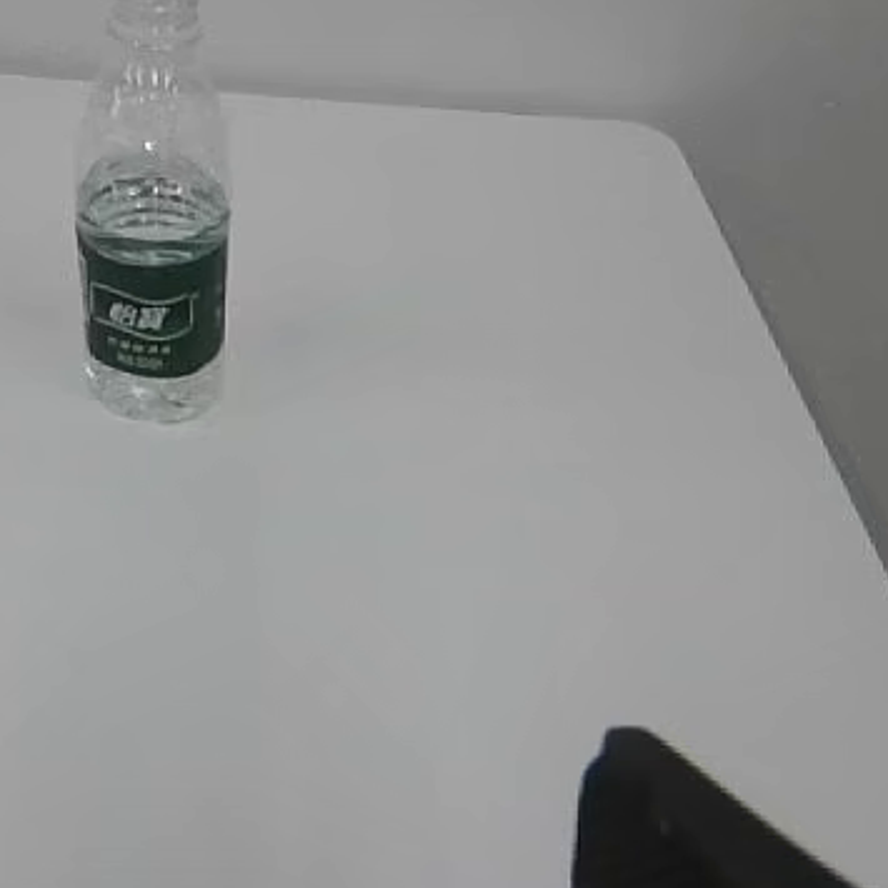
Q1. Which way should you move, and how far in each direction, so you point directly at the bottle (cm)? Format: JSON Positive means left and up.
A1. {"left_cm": 3.0, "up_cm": 1.2}

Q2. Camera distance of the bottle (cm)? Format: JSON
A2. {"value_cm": 44.3}

